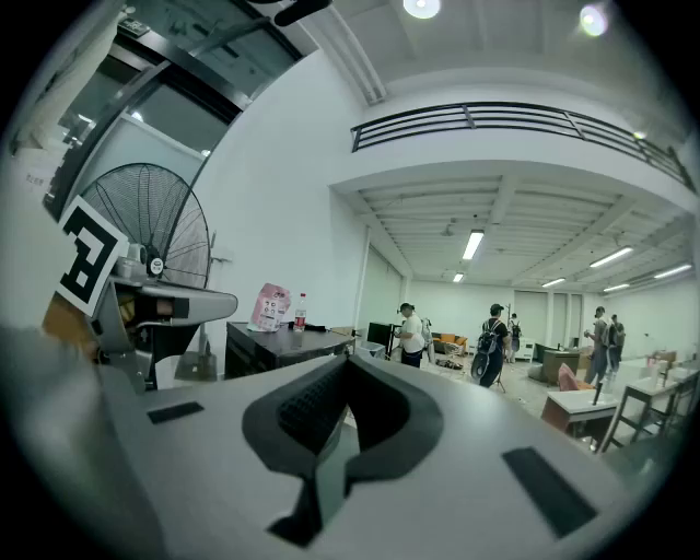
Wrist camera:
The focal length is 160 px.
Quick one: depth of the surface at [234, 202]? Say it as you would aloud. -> Ninety-five centimetres.
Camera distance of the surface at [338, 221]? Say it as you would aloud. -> Two hundred six centimetres.
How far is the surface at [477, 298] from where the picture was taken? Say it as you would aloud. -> Four hundred fifty-seven centimetres.
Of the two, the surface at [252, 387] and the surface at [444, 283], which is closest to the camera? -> The surface at [252, 387].
